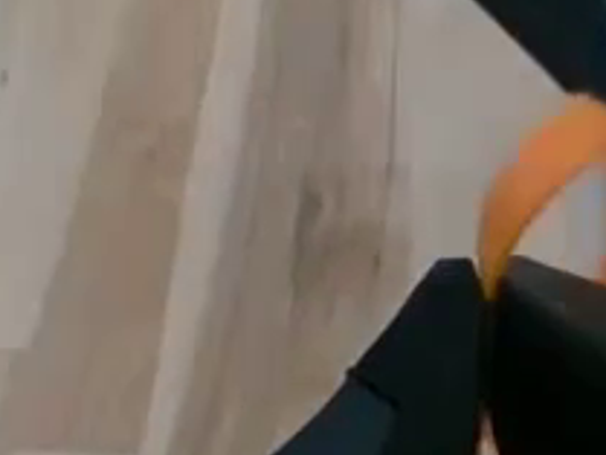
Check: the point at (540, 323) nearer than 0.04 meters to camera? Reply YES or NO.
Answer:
NO
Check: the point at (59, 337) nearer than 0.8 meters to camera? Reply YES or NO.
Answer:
YES
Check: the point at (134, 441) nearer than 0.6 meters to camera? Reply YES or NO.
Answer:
YES
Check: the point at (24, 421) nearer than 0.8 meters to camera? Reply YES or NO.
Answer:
YES
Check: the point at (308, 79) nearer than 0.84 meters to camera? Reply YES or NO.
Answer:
YES
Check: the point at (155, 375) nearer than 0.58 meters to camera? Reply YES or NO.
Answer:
YES
